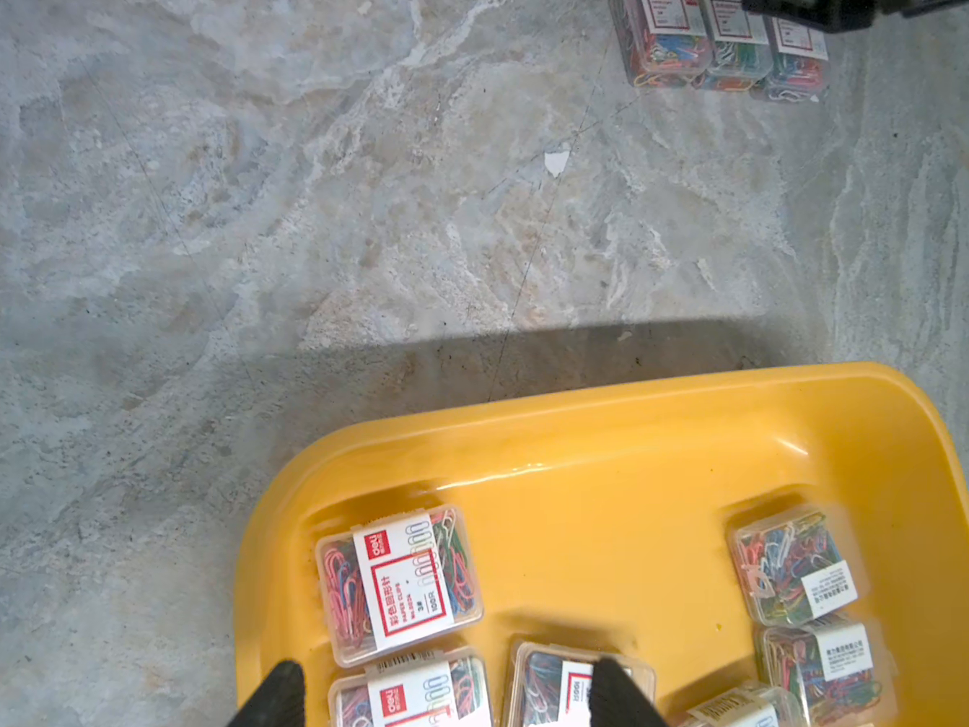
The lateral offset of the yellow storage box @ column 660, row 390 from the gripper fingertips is 94 millimeters to the right.
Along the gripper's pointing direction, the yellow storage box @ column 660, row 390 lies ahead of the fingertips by 128 millimeters.
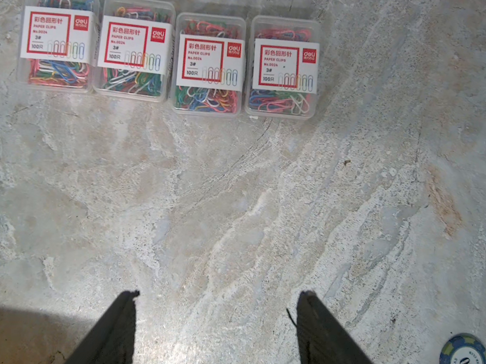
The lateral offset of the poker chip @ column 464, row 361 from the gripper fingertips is 201 millimeters to the right.
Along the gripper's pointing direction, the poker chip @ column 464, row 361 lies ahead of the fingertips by 67 millimeters.
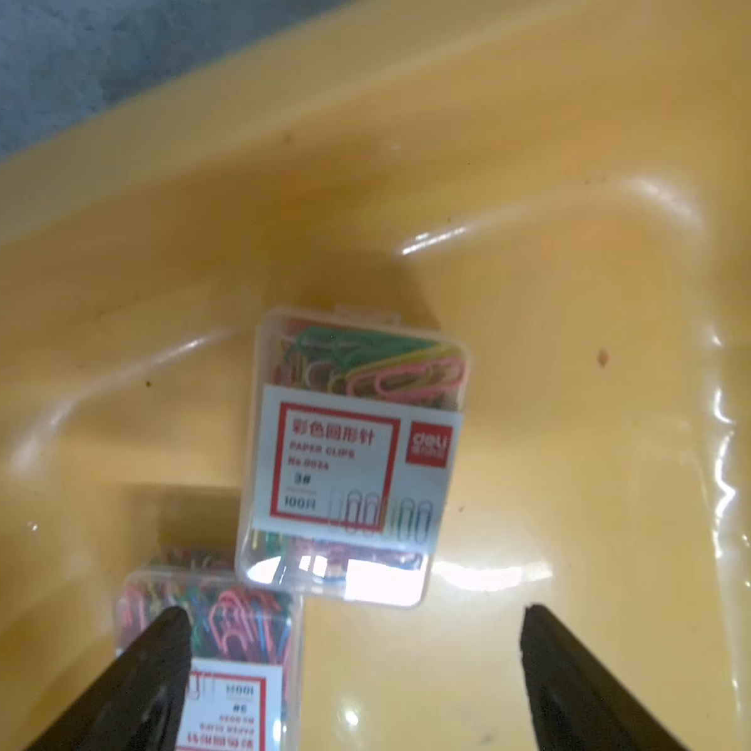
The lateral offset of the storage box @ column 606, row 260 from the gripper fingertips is 71 millimeters to the right.
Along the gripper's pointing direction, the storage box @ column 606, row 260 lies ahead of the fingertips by 57 millimeters.
